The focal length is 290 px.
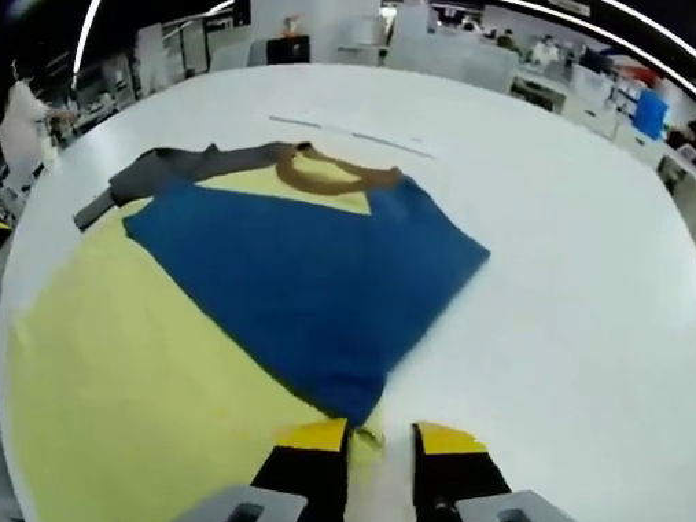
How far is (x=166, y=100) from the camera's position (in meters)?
0.817

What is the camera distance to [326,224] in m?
0.218

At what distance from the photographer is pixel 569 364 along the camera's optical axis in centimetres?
12.9

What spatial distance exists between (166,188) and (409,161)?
0.270m

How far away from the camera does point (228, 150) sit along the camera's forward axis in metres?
0.346

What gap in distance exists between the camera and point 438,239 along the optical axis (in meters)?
0.203

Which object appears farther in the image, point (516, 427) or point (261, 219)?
point (261, 219)

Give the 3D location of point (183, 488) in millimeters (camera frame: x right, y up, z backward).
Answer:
(-87, -109, -95)

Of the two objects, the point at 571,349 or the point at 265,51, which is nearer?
the point at 571,349

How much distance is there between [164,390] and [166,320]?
5.0 centimetres

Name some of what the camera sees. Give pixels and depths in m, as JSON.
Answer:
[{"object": "table", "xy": [578, 291], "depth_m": 0.166}, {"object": "blue sleeve", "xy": [319, 264], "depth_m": 0.190}, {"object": "brown collar", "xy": [332, 177], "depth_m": 0.266}, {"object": "shirt", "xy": [142, 375], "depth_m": 0.138}]

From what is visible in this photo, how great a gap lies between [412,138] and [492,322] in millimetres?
273

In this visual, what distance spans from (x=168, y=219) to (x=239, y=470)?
220mm

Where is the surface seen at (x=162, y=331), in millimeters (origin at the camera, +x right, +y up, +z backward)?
(-123, -43, -159)

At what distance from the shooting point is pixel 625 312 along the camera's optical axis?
14.7 cm

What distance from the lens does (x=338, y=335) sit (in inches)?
6.02

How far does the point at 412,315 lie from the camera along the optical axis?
160 millimetres
